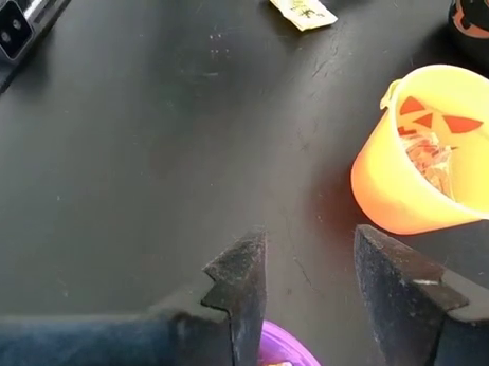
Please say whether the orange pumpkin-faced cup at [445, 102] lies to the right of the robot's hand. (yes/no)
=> Yes
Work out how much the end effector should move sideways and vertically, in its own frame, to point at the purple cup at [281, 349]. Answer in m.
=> Left: 0.008 meters and down: 0.105 meters
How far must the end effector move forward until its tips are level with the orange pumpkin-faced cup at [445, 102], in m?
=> Around 0.250 meters
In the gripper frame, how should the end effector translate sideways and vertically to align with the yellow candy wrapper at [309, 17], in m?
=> Right: 0.031 meters and up: 0.108 meters
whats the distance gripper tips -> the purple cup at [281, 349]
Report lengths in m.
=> Around 0.122 meters
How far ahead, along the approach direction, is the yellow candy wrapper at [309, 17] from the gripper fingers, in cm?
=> Around 40.3 centimeters
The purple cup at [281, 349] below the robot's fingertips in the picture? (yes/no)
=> Yes
